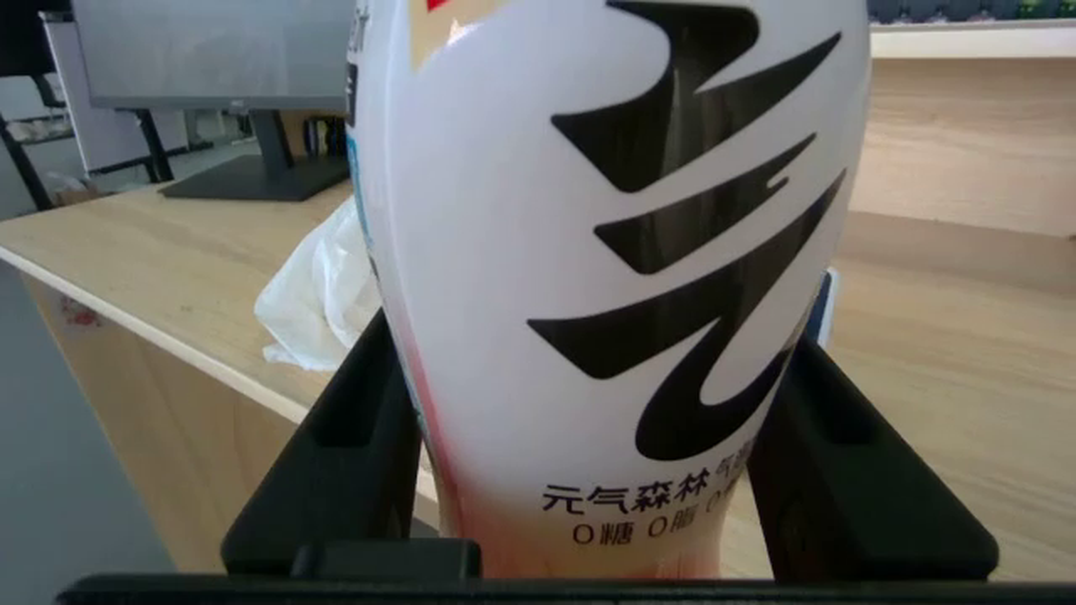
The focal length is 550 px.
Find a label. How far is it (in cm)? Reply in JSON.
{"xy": [639, 288], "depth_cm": 6.3}
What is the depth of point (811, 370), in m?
0.095
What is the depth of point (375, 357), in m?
0.096
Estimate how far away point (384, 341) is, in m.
0.099
